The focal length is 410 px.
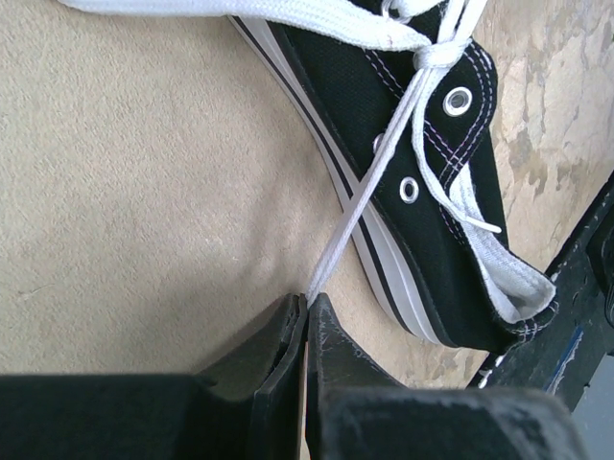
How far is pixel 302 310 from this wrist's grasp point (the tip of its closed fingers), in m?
0.027

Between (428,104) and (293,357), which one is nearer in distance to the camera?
(293,357)

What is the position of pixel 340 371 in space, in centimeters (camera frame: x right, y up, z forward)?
(0.6, -2.7, 7.8)

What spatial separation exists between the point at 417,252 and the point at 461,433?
0.117m

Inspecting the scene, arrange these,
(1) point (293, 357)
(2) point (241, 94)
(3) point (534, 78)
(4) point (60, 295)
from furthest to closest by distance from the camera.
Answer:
(3) point (534, 78), (2) point (241, 94), (4) point (60, 295), (1) point (293, 357)

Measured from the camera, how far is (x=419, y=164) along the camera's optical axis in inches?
5.15

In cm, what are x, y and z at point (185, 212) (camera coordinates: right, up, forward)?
(-3.7, 0.5, 12.7)

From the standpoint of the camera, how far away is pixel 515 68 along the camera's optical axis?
21.3 centimetres

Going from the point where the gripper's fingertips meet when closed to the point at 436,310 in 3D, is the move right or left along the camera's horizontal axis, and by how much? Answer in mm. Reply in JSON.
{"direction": "right", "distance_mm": 49}

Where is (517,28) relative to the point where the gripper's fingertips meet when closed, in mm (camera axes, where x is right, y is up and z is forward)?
(110, 132, 62)

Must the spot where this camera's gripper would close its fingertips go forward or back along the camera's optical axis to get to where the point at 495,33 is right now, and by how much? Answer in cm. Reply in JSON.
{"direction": "forward", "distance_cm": 5.2}

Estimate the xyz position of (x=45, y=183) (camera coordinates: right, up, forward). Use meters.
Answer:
(-0.066, 0.012, 0.107)

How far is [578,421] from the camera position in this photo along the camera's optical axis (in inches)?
11.84

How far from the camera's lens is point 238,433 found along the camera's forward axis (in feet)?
0.154

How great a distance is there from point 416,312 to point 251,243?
7.1 cm

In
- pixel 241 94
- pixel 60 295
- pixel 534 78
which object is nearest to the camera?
pixel 60 295

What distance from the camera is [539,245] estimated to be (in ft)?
0.822

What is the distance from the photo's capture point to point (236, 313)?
0.141m

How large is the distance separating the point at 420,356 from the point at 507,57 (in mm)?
159

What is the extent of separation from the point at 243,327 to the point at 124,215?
54 mm

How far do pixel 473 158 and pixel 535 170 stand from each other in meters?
0.118

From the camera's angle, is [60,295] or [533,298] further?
[533,298]

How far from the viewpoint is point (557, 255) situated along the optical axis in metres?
0.271

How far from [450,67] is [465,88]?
1.0 cm

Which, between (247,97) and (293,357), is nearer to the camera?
(293,357)

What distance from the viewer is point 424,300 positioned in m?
0.153

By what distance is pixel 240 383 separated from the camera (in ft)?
0.231
